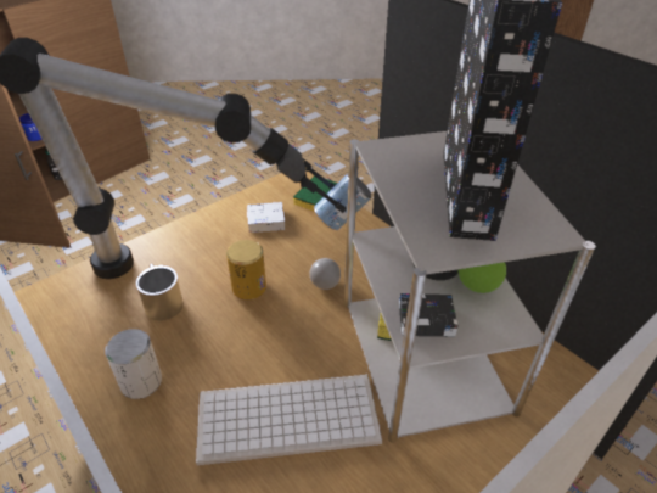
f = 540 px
<question>what depth is the ball located at (x=325, y=274) at
I need it in millimeters. Reply in plain English.</question>
<answer>1114 millimetres from the camera.</answer>
<question>Estimate the real-world distance between the can located at (x=341, y=196) and the keyboard located at (x=286, y=419). I need it in millimeters. Reply in plain English.</question>
<answer>Close to 462 millimetres.</answer>
<question>Find the real distance, not the image one, between the point at (x=200, y=347) and the mug located at (x=163, y=301). I need it in millimeters. Reply in plain English.</question>
<answer>I get 117 millimetres.</answer>
<question>Depth reading at the mug located at (x=163, y=301) in millimeters? Reply in plain English.</question>
<answer>1059 millimetres from the camera.</answer>
